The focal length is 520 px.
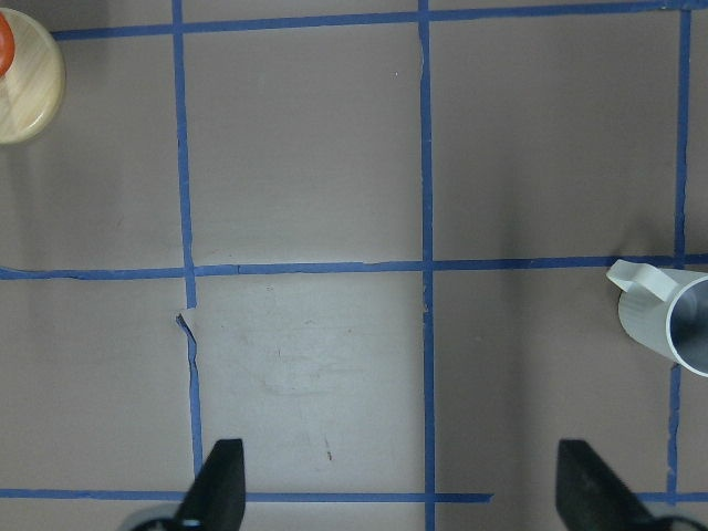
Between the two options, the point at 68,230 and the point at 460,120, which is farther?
the point at 68,230

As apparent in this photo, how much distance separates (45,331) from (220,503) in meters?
0.504

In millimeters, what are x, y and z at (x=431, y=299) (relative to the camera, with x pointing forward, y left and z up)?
(504, -67, -33)

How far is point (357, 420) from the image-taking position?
52.1 cm

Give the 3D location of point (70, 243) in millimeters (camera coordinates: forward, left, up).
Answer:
(516, 293, 21)

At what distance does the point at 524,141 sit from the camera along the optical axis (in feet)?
1.580

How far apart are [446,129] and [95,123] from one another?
33.8 centimetres

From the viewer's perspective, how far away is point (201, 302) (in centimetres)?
51.5

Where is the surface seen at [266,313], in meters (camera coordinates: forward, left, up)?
(0.513, 0.096, -0.048)

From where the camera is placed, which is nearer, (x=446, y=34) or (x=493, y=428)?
(x=446, y=34)

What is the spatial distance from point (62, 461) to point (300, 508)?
25.6 cm

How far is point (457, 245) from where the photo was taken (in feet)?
1.631

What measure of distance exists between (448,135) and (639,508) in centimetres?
41.6

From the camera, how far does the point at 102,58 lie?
493 mm

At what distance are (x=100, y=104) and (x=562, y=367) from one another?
517 millimetres

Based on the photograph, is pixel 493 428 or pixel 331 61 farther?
pixel 493 428

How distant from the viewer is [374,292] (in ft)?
1.657

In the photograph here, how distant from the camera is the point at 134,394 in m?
0.530

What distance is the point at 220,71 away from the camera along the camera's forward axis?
48.8cm

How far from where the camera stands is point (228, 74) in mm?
488

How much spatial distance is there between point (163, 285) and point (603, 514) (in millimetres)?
477
